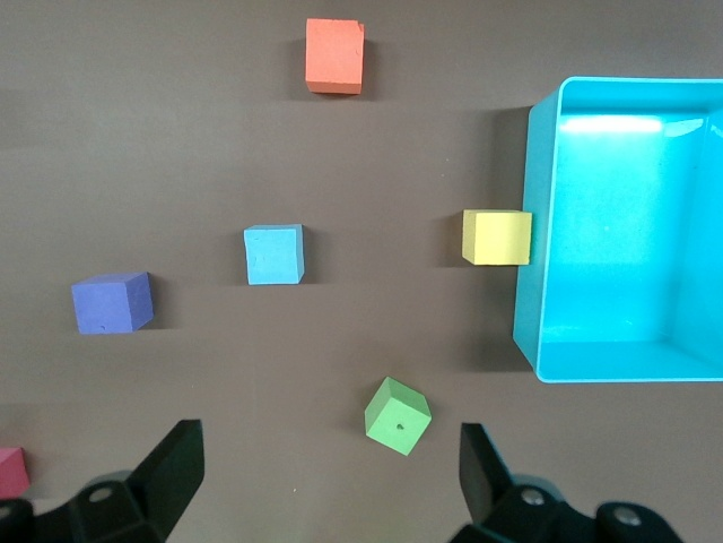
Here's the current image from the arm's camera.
Determine the lateral and vertical displacement of the end effector required to align it with the top block located at (334, 42) in the gripper's own frame. I need it in inches.
Answer:
Depth aside, aligning with the top block located at (334, 42) needs a move of 0.7 inches left and 10.4 inches up.
gripper pushed 6.3 inches where it points... still short of the top block located at (334, 42)?
Answer:
Yep.
